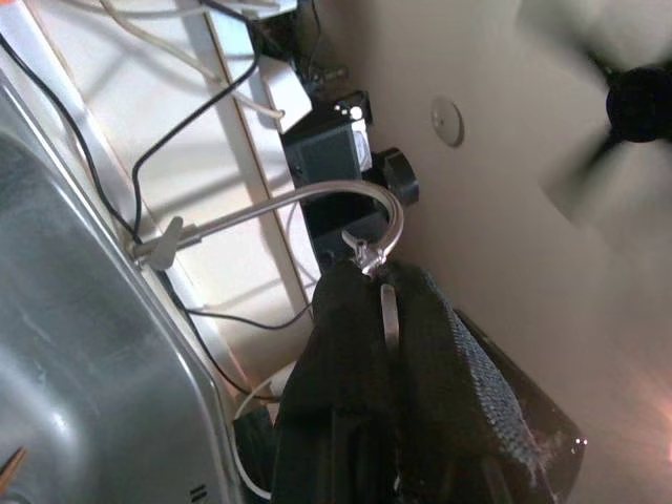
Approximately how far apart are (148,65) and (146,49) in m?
0.02

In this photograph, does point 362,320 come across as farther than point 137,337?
No

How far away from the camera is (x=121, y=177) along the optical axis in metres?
0.53

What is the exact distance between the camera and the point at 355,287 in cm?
8.4

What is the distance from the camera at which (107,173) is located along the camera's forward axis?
0.51 m

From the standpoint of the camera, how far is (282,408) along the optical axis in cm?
6.4

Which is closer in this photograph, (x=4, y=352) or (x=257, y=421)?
(x=4, y=352)

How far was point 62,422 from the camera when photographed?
1.772ft

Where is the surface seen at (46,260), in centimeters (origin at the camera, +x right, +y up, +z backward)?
(-31.3, -0.7, -45.4)

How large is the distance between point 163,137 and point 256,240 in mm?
217

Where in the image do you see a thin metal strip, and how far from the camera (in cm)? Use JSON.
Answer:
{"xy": [389, 315], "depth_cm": 7.6}

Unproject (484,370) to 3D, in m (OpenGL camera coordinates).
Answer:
(0.022, -0.018, -0.065)

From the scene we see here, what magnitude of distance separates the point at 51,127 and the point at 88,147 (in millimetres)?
64

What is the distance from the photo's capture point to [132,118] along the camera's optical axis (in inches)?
20.04

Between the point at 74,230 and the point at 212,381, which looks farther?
the point at 212,381

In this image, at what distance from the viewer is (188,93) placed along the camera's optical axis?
0.52 m

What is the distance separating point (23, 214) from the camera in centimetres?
41.4

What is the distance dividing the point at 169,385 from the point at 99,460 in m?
0.12
